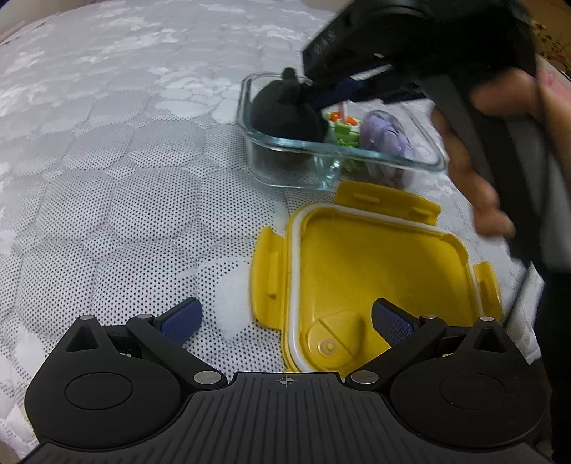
Point to the black plush toy, then give the depth in centimetres.
(285, 116), 18.8 cm
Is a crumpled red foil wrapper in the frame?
No.
Point to a yellow lid, then give the depth in centimetres.
(375, 264), 19.9 cm
If you stretched a string from pixel (350, 152) straight to pixel (208, 164), how long would it be? Measure in centimetres. Digits only.
11.8
Give me the range from the camera to pixel (129, 106). Measure in centimetres. Digits only.
23.6
